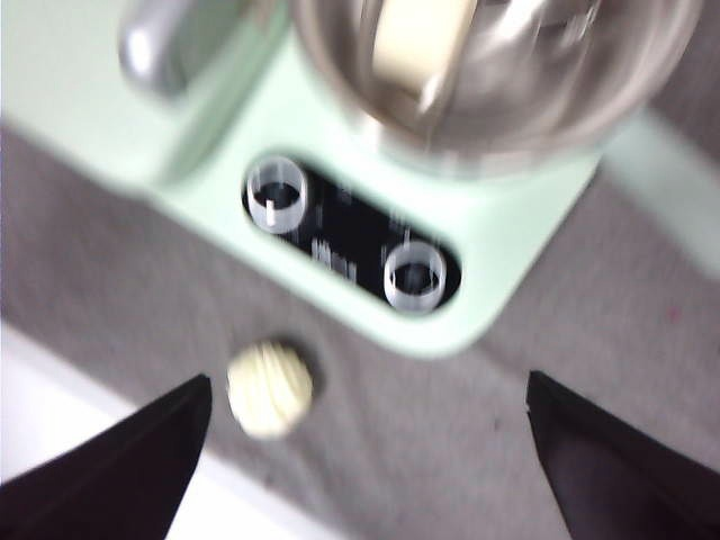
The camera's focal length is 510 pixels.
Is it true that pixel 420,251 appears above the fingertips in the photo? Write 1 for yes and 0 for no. 1
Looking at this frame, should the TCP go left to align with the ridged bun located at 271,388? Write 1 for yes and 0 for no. 1
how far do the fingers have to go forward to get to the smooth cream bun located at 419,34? 13.1 centimeters
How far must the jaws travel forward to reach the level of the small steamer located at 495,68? 15.0 centimeters
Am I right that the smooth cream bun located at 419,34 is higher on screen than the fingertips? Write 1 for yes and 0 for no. 1
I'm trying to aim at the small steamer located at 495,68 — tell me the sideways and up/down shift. 5.8 centimeters right, then 7.3 centimeters up
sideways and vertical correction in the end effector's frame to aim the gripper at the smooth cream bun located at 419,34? 2.0 centimeters right, then 8.6 centimeters up
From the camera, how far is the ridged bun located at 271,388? 32.3 centimeters
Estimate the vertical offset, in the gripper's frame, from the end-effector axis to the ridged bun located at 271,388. 11.6 centimeters down
